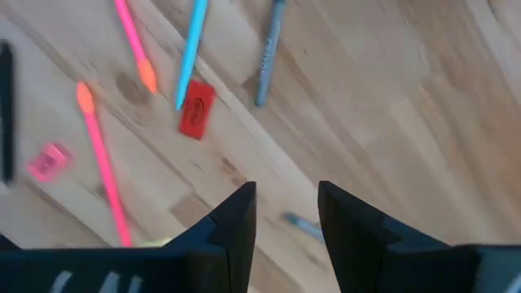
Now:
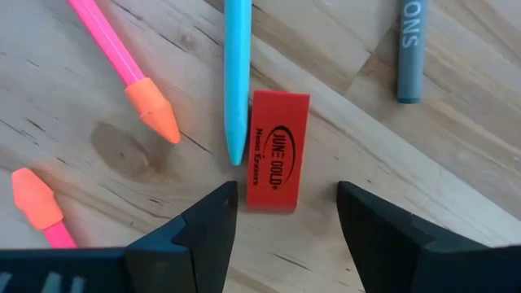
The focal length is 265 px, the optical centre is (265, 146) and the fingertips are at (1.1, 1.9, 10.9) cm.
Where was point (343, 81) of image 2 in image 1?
[233, 86]
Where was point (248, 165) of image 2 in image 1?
[182, 111]
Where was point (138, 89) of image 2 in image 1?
[142, 64]
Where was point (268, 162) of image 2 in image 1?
[191, 112]
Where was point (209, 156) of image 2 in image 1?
[166, 101]
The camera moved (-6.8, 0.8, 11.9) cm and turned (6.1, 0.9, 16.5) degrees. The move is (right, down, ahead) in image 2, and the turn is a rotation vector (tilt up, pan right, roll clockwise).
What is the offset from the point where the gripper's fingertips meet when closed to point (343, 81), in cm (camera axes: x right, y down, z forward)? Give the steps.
Same point in image 1: (233, 86)
Lens distortion: small
With the camera's turn undone = (233, 86) rotated by (-6.1, -0.9, -16.5) degrees = (218, 126)
Shift in x = 218 - 343 = -125 px
Pixels from centre = 218 - 265 = -47 px
Depth = (focal length * move right - pixels from centre * move ahead) / shift = (265 * (-6.8) - (-47) * 11.9) / (-125) = (-1802 - (-559.3)) / (-125) = -1242.7 / (-125) = 9.9 cm
Right of the camera = (x - centre x) * depth / focal length = (343 - 265) * 9.9 / 265 = 2.9 cm
Down from the camera = (y - centre y) * depth / focal length = (81 - 146) * 9.9 / 265 = -2.4 cm
From the fingertips = (right, down, depth) - fingertips = (2.9, -2.4, 9.9) - (1.1, 1.9, 10.9) = (1.8, -4.3, -1.0) cm
Between the fingers? no
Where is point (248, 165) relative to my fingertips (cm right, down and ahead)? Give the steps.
Same point in image 1: (182, 111)
Lens distortion: small
With the camera's turn undone = (182, 111) rotated by (-6.1, -0.9, -16.5) degrees = (175, 164)
Shift in x = 175 - 248 = -73 px
Pixels from centre = 175 - 265 = -90 px
Depth = (focal length * move right - pixels from centre * move ahead) / shift = (265 * (-6.8) - (-90) * 11.9) / (-73) = (-1802 - (-1071)) / (-73) = -731 / (-73) = 10.0 cm
Right of the camera = (x - centre x) * depth / focal length = (248 - 265) * 10.0 / 265 = -0.6 cm
Down from the camera = (y - centre y) * depth / focal length = (165 - 146) * 10.0 / 265 = 0.7 cm
From the fingertips = (right, down, depth) - fingertips = (-0.6, 0.7, 10.0) - (1.1, 1.9, 10.9) = (-1.7, -1.2, -0.9) cm
Between the fingers? maybe
